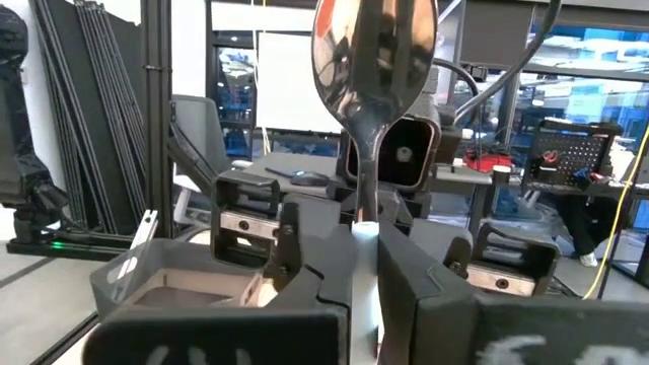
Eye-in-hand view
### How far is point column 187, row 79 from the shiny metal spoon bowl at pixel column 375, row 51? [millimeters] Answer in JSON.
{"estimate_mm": 3304}

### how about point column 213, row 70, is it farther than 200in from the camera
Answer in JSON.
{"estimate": false}

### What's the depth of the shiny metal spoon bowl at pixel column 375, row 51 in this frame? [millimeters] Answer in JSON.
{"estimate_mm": 99}

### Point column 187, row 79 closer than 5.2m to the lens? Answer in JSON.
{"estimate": true}

